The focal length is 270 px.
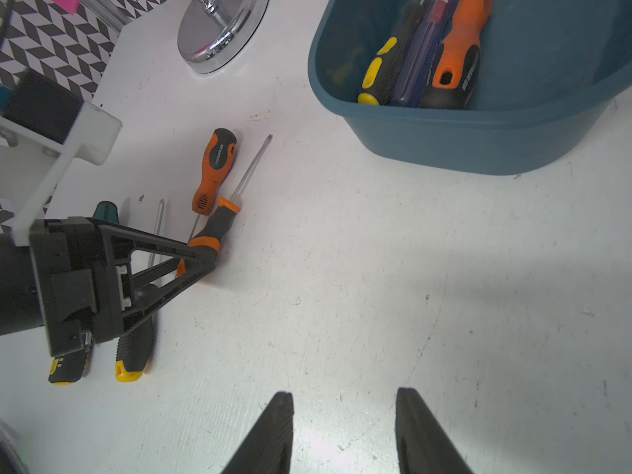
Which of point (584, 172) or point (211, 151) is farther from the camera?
point (211, 151)

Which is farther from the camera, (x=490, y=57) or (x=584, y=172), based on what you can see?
(x=490, y=57)

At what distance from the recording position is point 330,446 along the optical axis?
15.4cm

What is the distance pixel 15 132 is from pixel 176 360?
0.599ft

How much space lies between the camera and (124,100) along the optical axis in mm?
467

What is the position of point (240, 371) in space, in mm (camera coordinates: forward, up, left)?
(200, -96, 57)

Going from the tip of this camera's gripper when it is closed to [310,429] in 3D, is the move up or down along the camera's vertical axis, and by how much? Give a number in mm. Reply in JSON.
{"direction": "down", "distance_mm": 58}

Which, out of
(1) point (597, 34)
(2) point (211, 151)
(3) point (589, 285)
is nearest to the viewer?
(3) point (589, 285)

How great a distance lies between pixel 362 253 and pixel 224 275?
0.126 m

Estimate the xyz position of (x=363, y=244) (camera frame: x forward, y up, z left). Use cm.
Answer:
(18.2, -0.5, -3.3)

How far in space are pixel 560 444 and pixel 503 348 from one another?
40 millimetres

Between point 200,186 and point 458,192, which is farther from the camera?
point 200,186

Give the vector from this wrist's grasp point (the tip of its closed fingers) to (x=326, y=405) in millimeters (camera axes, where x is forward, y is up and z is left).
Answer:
(70, -44, 1)

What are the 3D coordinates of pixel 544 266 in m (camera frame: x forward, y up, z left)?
(0.132, -0.014, -0.117)

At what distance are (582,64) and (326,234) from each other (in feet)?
0.579

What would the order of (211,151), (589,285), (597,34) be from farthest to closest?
(211,151) > (597,34) > (589,285)

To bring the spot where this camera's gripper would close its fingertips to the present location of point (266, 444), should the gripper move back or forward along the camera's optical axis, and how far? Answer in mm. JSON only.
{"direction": "back", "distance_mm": 29}

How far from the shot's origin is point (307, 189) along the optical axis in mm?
219

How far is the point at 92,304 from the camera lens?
0.166m

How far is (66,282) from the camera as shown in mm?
157

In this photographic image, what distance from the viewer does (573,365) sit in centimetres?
11.7

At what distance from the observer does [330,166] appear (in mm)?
214

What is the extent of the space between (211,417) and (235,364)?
0.138 feet

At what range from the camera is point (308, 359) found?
6.95 inches

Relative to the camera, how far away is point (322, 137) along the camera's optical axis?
0.226 meters

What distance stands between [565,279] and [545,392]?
0.168ft

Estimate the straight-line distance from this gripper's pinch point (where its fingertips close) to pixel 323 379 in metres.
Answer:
0.082
